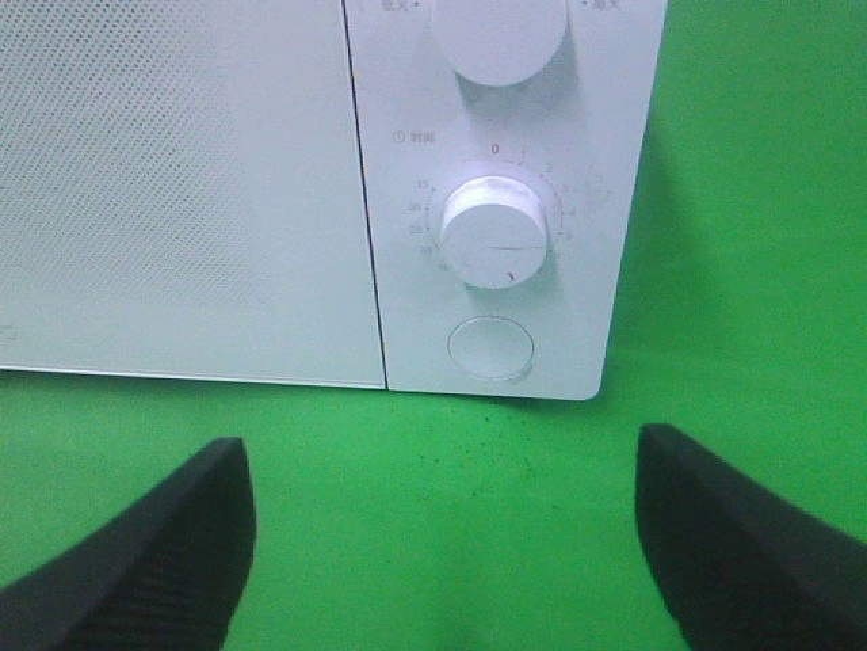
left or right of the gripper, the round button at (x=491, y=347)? right
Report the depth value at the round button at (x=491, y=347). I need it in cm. 28.1 centimetres
